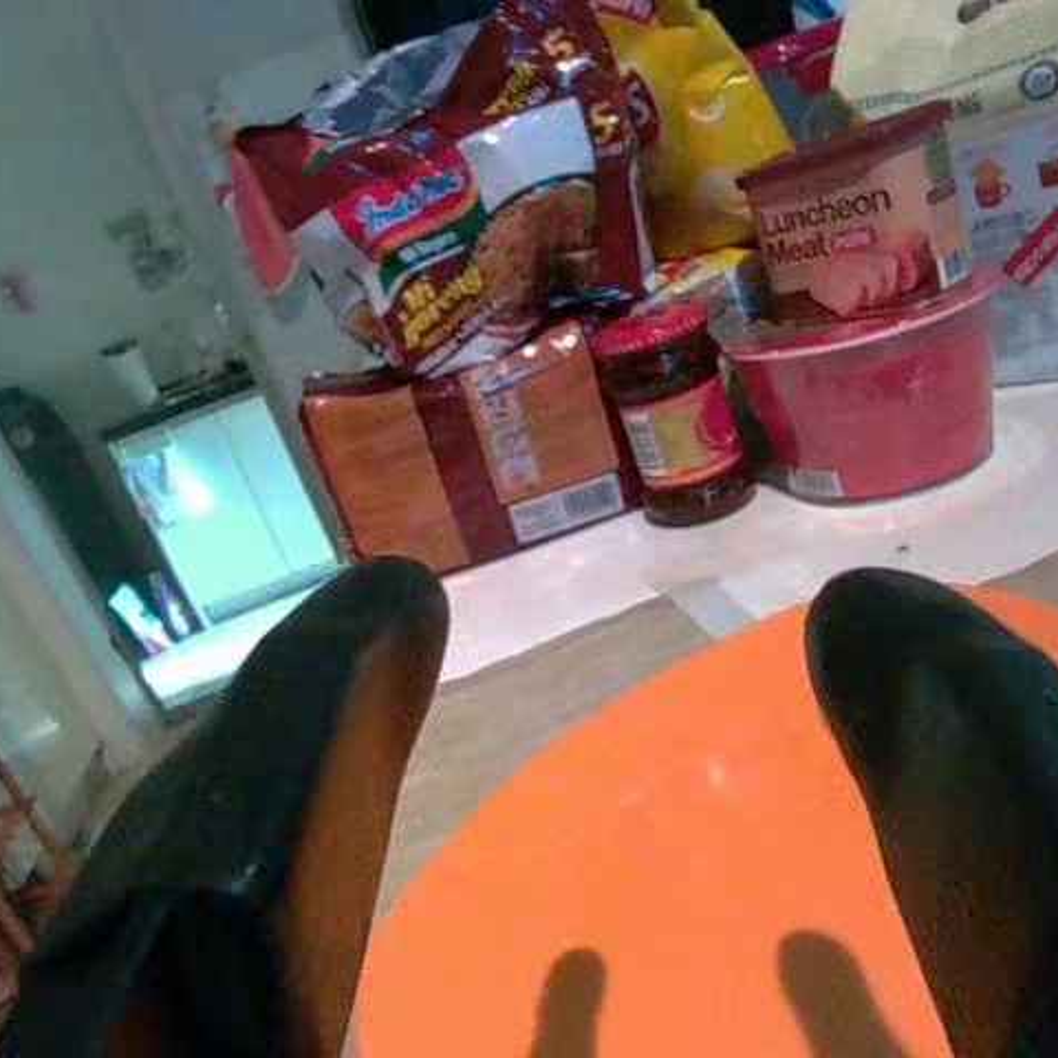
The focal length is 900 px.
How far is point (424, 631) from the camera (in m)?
0.10
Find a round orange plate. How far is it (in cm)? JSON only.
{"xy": [726, 882], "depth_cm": 23.3}
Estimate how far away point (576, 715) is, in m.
0.34
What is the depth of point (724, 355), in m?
0.46
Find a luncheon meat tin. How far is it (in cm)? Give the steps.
Pixel: (856, 219)
Edge pixels: (758, 244), (956, 193)
Size in pixels = sqrt((956 - 758)**2 + (244 - 193)**2) = 204 px
Actual size ~ 9.2 cm
Distance from the camera = focal length * actual size / size in pixels = 900 * 9.2 / 204 = 40.6 cm
